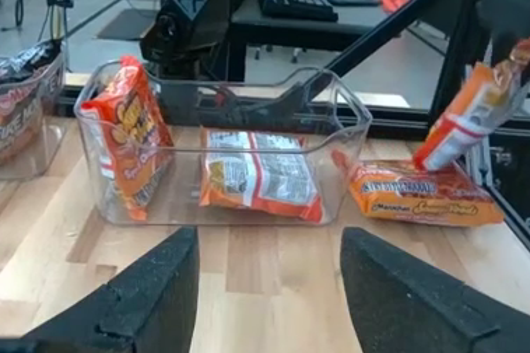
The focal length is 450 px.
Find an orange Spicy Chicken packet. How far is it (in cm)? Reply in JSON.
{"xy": [399, 192], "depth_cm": 41.6}
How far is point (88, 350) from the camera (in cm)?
4.6
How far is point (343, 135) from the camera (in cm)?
37.8
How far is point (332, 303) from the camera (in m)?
0.340
